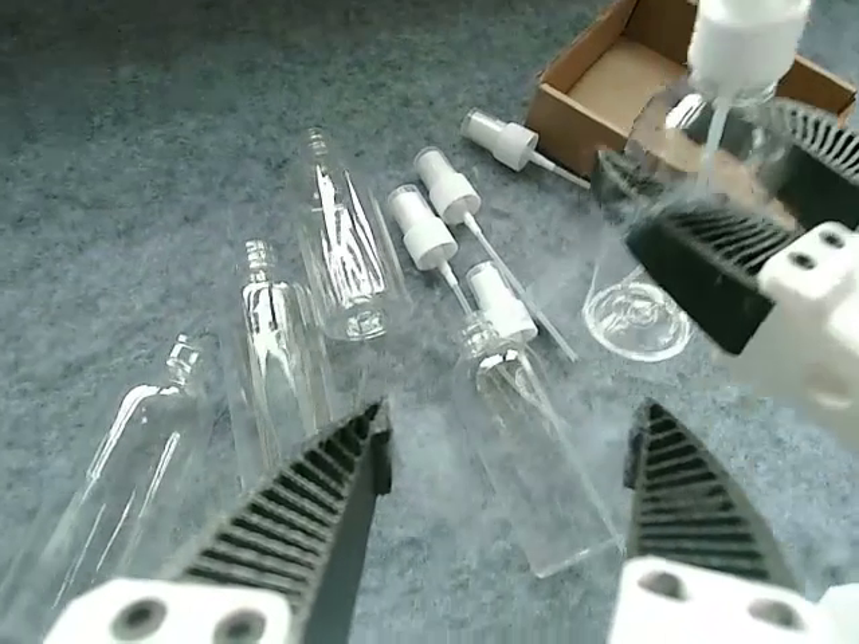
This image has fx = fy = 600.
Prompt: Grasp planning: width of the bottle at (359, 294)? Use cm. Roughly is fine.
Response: 4 cm.

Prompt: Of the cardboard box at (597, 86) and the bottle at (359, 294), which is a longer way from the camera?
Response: The cardboard box.

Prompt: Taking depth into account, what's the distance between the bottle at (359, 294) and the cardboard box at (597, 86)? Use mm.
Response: 224 mm.

